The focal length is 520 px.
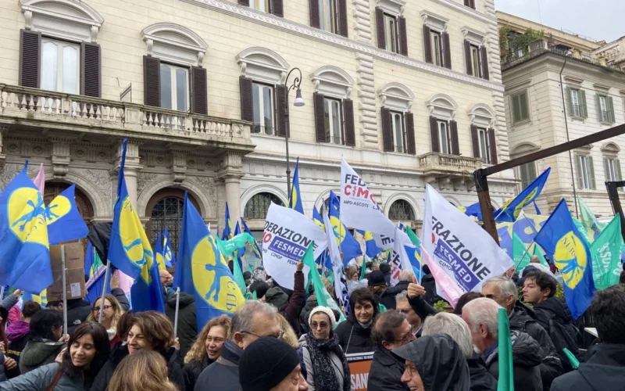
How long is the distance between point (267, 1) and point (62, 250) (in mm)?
15425

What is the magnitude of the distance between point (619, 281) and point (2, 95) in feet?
43.9

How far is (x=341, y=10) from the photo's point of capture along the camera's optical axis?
20.7 meters

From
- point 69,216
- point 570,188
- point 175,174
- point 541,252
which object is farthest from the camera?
point 570,188

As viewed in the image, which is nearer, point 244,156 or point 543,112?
point 244,156

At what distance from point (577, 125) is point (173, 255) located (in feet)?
81.6

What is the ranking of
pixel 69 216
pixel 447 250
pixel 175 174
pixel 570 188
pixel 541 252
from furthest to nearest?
pixel 570 188, pixel 175 174, pixel 541 252, pixel 69 216, pixel 447 250

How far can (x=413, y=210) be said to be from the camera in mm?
22078

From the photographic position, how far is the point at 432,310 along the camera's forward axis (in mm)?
4379

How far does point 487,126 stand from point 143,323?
81.1 feet

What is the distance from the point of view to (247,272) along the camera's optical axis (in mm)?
10836

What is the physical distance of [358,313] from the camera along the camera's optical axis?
14.8 ft

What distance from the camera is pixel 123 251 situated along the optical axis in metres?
5.05

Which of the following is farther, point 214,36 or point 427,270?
point 214,36

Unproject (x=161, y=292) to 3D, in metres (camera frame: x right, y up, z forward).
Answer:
(-1.43, -0.92, 4.96)

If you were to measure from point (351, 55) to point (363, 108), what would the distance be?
2163mm

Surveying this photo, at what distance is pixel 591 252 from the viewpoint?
7.23 m

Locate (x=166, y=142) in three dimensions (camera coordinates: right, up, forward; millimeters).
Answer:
(-4198, 1519, 15047)

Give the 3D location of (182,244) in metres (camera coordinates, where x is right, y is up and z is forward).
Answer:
(-1.33, -0.50, 5.34)

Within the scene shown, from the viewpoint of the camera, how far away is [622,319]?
2377 mm

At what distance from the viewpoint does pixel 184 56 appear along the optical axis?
16.7 metres

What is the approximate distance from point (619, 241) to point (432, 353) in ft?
18.9

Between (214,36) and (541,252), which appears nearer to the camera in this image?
(541,252)
